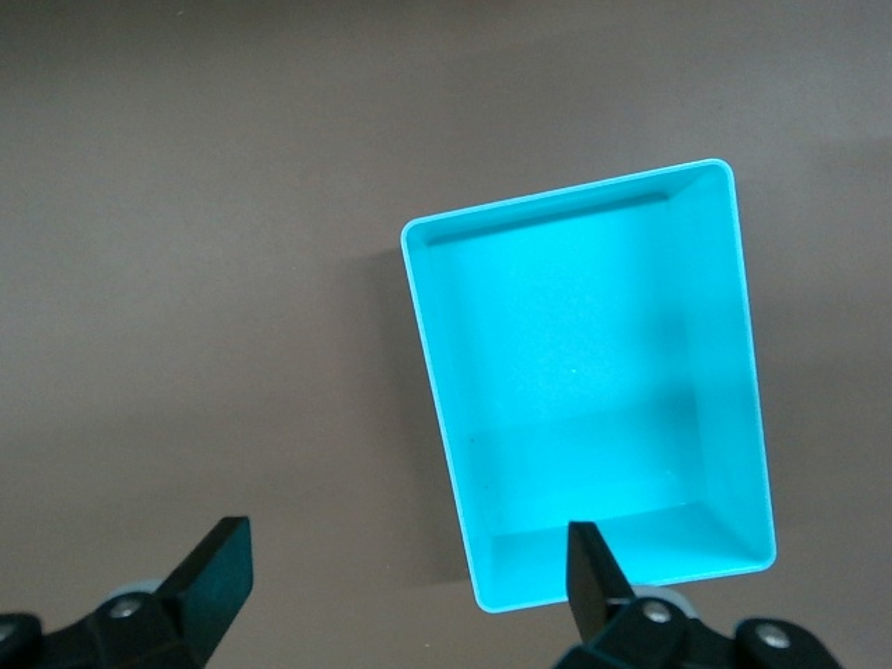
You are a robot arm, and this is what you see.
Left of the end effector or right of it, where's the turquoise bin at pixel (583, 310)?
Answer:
right
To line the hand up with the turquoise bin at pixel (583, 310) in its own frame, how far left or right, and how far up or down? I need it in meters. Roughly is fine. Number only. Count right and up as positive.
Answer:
(0.14, 0.05)
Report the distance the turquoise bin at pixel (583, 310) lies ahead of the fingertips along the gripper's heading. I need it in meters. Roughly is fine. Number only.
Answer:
0.34
